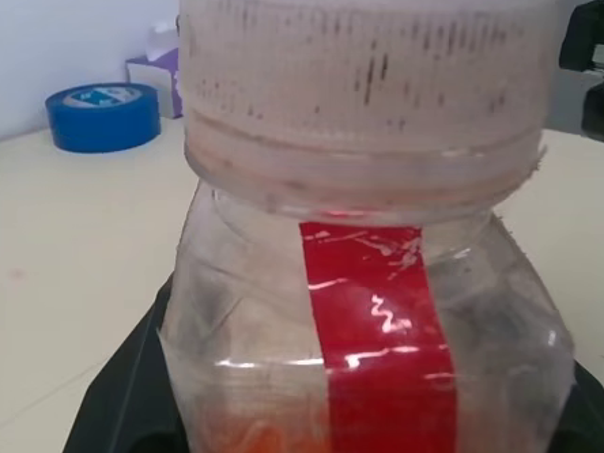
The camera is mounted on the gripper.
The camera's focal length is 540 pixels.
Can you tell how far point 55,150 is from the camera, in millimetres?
approximately 565 mm
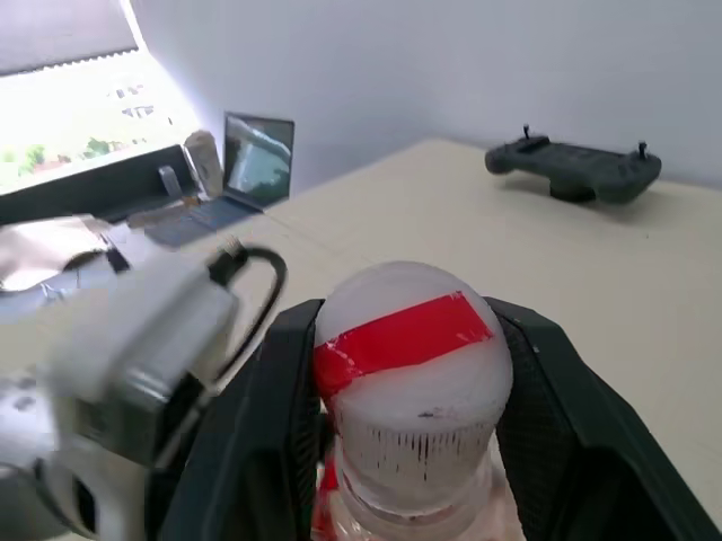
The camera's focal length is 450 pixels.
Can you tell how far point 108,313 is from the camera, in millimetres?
approximately 110 mm
